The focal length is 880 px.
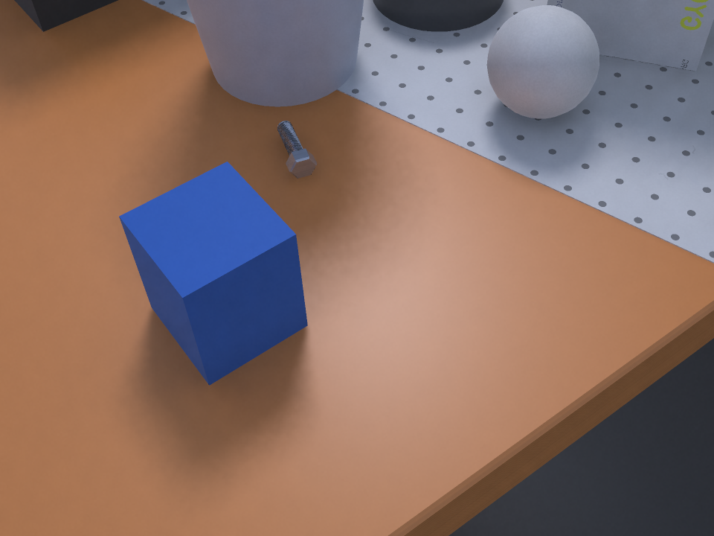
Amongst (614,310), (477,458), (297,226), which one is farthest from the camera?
(297,226)

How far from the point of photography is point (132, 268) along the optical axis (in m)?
0.30

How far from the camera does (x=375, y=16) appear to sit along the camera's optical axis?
38.6 centimetres

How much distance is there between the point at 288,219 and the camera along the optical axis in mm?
312

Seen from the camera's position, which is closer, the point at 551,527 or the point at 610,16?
the point at 610,16

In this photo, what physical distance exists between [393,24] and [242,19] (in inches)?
3.57

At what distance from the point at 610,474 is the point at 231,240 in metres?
1.13

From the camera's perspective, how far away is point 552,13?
31.4cm

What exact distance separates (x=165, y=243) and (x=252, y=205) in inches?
1.07

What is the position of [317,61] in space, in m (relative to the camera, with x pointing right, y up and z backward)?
(-0.015, 0.079, -0.334)

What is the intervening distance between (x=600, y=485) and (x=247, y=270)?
3.678 ft

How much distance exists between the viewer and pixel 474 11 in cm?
37.4

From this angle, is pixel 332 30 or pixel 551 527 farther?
pixel 551 527

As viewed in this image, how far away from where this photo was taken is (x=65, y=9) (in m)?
0.39

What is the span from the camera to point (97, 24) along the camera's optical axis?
15.32 inches

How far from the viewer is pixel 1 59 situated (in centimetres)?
37.6

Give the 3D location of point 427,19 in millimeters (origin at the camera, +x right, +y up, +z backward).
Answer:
(30, 106, -374)
